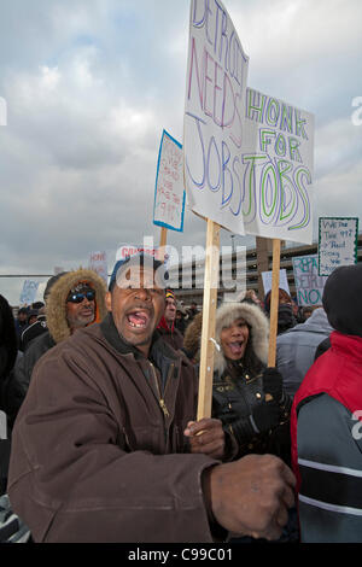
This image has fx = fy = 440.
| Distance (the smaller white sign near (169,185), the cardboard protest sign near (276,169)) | 1.1 m. |
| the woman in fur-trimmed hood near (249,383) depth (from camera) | 1.9 m. |
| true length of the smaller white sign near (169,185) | 0.6 m. |
